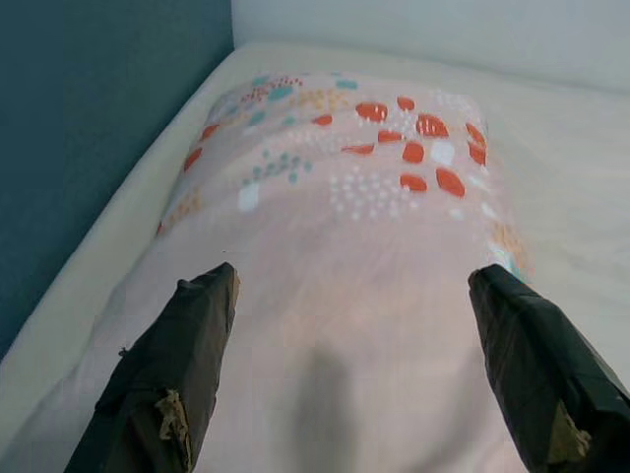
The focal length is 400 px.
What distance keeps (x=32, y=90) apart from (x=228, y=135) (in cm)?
19.1

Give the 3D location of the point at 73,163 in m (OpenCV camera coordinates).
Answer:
(-0.271, -0.076, 0.445)

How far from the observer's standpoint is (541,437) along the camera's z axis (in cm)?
7.3

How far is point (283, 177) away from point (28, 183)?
27.4 centimetres

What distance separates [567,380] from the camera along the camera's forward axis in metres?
0.07

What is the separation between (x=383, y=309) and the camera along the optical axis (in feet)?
0.68

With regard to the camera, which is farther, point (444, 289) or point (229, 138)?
point (229, 138)

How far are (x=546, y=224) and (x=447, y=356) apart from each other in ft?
1.29

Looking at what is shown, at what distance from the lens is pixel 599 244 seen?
0.48 m

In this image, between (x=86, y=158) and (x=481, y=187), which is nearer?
(x=481, y=187)

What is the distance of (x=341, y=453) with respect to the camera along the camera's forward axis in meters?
0.16

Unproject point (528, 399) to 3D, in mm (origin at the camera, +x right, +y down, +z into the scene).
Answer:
(41, 33, 77)

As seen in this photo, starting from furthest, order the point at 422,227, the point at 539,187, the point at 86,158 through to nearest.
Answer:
1. the point at 539,187
2. the point at 86,158
3. the point at 422,227

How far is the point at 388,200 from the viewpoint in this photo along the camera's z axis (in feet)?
0.90

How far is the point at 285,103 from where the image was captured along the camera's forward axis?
0.39 metres

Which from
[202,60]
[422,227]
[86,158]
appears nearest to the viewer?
[422,227]

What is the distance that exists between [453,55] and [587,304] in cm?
62.2

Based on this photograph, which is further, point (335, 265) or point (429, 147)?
point (429, 147)

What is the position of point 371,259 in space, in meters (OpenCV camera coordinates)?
(0.033, 0.017, 0.232)

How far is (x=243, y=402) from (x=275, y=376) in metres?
0.02

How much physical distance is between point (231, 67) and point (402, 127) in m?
0.53

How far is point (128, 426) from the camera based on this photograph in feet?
0.20

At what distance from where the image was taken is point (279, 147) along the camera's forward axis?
0.33 metres
